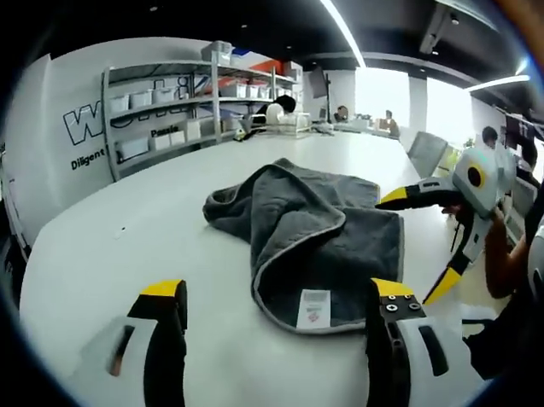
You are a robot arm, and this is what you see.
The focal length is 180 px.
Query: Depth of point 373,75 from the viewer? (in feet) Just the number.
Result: 12.4
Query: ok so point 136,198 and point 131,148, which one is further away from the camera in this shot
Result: point 131,148
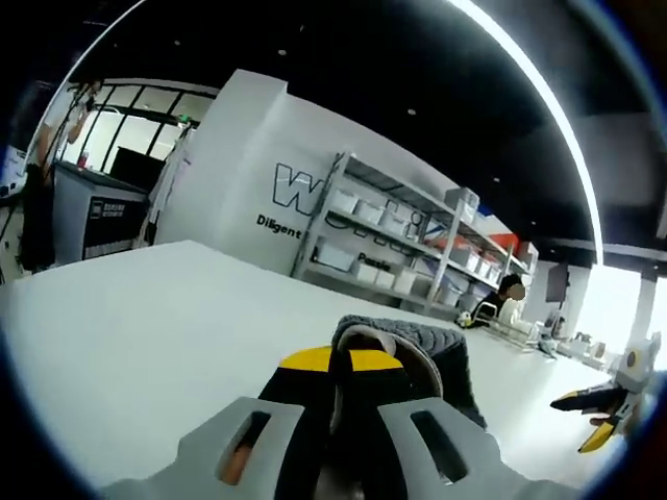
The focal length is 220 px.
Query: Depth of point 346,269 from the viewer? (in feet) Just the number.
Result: 7.9
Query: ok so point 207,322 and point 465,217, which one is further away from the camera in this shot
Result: point 465,217
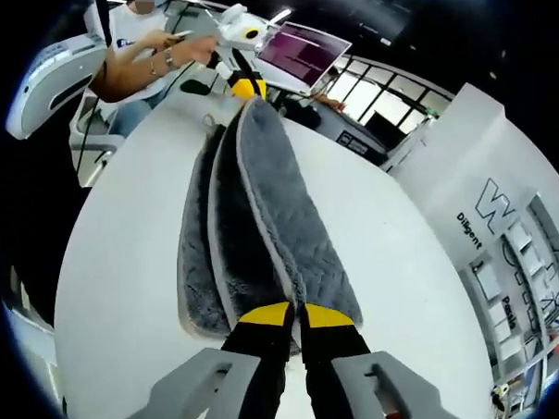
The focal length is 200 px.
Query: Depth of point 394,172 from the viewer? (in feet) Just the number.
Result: 7.6
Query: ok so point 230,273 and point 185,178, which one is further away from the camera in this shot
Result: point 185,178
